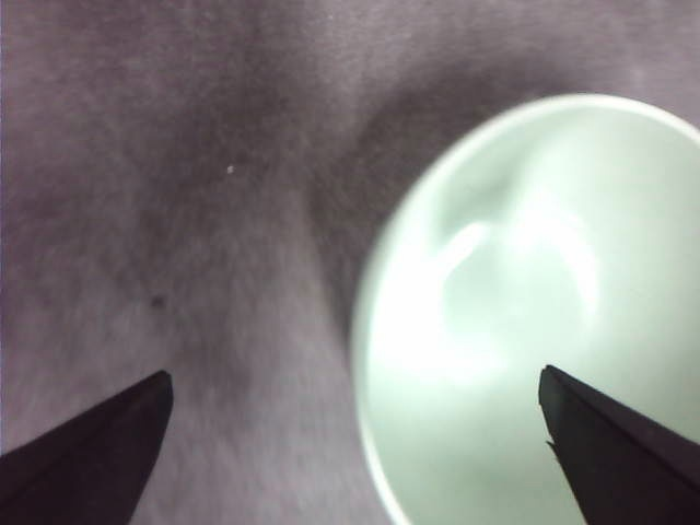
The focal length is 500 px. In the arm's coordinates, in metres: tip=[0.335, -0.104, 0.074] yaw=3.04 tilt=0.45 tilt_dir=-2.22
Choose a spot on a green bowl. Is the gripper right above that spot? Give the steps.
Green bowl: pixel (543, 246)
Going straight down, the gripper lands at: (359, 380)
Gap right in the picture ≈ 0.079 m
Gap up in the picture ≈ 0.037 m
Picture right, in the arm's axes = (cos(yaw), sin(yaw)) = (cos(3.04), sin(3.04)) = (-0.995, 0.101)
Picture up, in the arm's axes = (-sin(yaw), cos(yaw)) = (-0.101, -0.995)
Move = gap right × picture right + gap up × picture up = 0.079 × (-0.995, 0.101) + 0.037 × (-0.101, -0.995) = (-0.082, -0.029) m
Target = tip + move = (0.335, -0.104) + (-0.082, -0.029) = (0.253, -0.133) m
Length of the move = √((-0.082)² + (-0.029)²) = 0.087 m
Lined up (within 0.02 m)? 0.087 ≥ 0.02, so no
